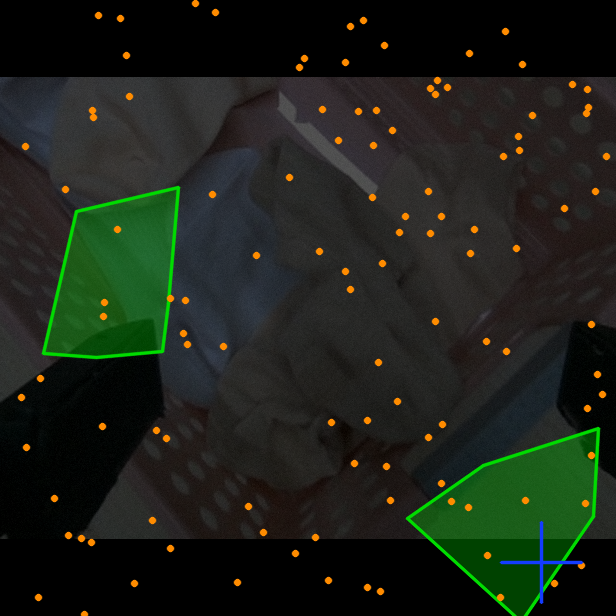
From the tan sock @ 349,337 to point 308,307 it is 23 millimeters.
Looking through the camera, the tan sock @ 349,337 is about 172 millimeters away.
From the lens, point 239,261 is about 209 millimeters away.
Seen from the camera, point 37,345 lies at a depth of 137 millimeters.
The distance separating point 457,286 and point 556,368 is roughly 88 millimeters.
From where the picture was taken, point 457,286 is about 214 millimeters away.
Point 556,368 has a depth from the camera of 132 millimeters.
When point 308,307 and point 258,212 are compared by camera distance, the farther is point 258,212.
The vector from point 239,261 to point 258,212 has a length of 27 millimeters.
